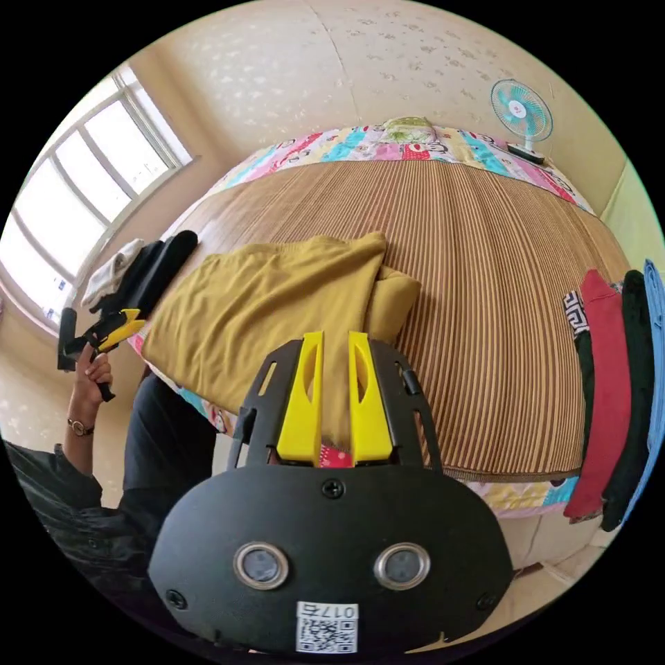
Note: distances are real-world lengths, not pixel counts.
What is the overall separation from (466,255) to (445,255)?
1.88 inches

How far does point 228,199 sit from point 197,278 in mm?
634

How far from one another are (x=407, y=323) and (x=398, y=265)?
11.4 cm

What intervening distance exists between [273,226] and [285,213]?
64 millimetres

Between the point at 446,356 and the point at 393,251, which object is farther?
the point at 393,251

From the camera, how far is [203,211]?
77.7 centimetres

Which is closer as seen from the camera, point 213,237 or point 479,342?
point 479,342

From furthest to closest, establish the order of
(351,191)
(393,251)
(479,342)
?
(351,191)
(393,251)
(479,342)

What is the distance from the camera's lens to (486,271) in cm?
26.4

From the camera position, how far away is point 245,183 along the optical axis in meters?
0.766

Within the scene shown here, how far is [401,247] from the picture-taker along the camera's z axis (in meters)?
0.327

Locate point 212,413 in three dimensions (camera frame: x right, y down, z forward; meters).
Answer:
(-0.208, 0.129, 0.287)

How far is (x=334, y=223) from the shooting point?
1.334 feet

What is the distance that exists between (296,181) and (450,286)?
67.7 centimetres

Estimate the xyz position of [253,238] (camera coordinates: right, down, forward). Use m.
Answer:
(-0.215, -0.278, 0.471)

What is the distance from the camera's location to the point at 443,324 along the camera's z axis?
250mm

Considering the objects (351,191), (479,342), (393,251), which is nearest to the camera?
(479,342)

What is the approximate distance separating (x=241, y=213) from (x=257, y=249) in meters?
0.377

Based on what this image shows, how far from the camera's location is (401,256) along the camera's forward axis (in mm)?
318

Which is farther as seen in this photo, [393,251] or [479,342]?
[393,251]

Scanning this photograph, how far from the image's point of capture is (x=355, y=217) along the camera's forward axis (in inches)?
15.76

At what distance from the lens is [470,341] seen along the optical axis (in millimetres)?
233

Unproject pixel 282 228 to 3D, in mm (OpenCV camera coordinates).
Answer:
(-127, -288, 452)
